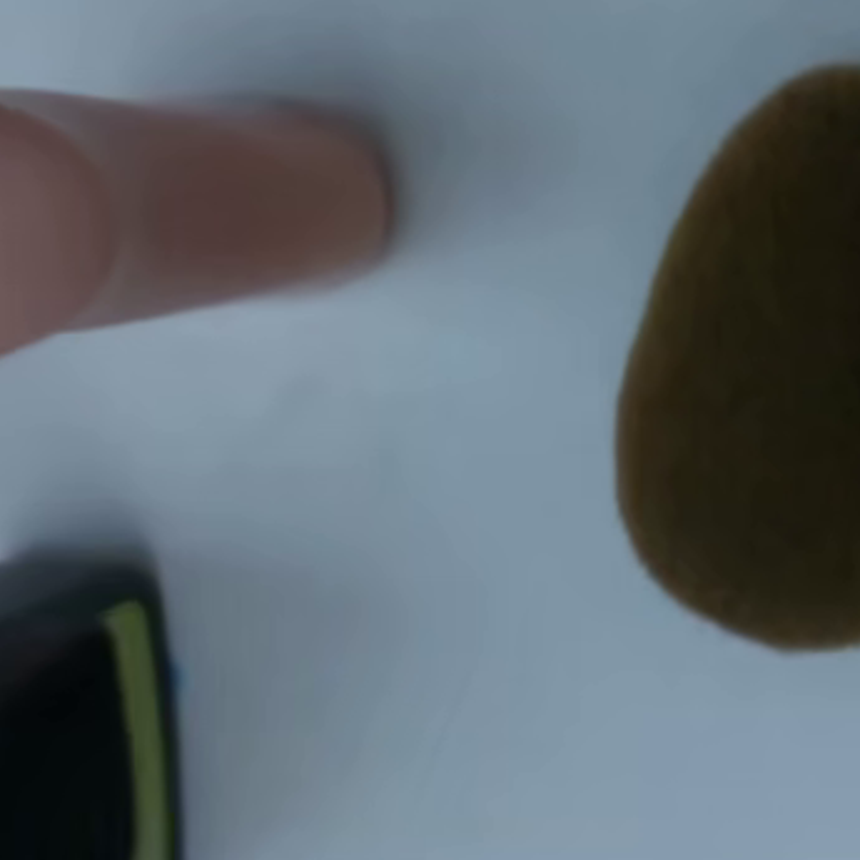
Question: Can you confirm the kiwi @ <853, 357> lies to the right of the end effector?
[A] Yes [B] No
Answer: [A] Yes

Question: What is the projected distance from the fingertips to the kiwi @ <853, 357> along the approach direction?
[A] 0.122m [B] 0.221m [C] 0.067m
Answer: [C] 0.067m

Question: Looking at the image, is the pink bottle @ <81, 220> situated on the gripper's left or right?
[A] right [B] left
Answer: [B] left

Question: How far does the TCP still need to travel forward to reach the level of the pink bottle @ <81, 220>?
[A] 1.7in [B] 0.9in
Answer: [A] 1.7in

